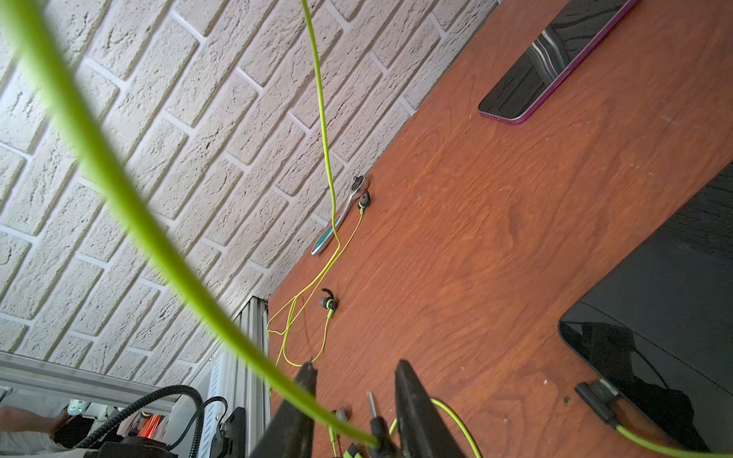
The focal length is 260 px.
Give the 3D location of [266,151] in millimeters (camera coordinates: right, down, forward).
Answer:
(-173, -124, 449)

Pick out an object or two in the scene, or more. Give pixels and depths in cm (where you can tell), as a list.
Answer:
- phone (556, 56): 26.1 cm
- plug (376, 423)

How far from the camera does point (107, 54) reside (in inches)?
13.07

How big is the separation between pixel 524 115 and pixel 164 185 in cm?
50.1

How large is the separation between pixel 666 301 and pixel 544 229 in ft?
0.237

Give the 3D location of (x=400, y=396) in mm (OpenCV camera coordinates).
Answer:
(11, 50, 86)

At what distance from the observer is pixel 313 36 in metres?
0.367

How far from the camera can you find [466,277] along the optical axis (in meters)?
0.226

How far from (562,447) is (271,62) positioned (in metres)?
0.497

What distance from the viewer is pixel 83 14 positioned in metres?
0.313

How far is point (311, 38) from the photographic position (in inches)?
14.43

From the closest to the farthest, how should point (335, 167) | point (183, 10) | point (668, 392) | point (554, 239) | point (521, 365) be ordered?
point (668, 392) → point (521, 365) → point (554, 239) → point (183, 10) → point (335, 167)

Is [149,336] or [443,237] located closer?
[443,237]

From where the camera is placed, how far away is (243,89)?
401 millimetres

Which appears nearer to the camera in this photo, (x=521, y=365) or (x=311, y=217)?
(x=521, y=365)

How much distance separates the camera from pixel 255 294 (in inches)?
21.54

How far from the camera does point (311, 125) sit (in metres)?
0.459

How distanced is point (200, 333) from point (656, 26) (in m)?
0.742
